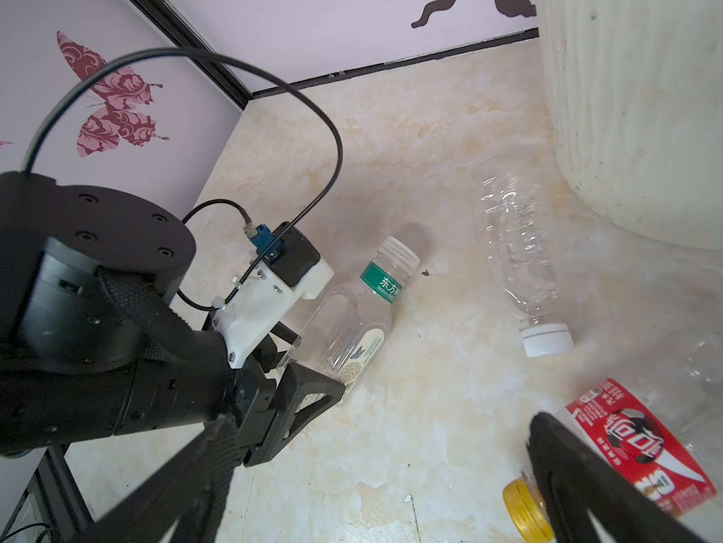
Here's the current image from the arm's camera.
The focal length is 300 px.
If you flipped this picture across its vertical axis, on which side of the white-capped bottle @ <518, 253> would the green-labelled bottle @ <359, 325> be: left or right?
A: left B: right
B: right
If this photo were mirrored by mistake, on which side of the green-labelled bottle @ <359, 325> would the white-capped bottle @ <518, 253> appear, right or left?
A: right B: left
B: left
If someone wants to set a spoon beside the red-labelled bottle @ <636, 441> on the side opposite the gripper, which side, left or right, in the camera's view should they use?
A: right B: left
A: right
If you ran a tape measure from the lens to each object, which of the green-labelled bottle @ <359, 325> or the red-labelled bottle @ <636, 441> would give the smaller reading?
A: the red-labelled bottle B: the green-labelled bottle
A: the red-labelled bottle
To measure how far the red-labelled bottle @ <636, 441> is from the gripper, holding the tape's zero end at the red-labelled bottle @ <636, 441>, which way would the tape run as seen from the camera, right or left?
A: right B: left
B: left
